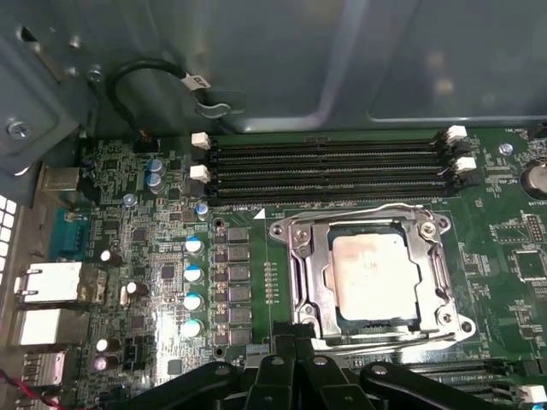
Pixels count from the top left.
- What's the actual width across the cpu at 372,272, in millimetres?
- About 46 millimetres
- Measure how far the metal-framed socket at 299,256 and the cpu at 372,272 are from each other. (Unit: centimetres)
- About 3.9 centimetres
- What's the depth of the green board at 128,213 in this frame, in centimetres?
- About 19.1 centimetres
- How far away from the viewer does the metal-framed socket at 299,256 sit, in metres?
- About 0.181 metres
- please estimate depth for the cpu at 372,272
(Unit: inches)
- About 6.9 inches
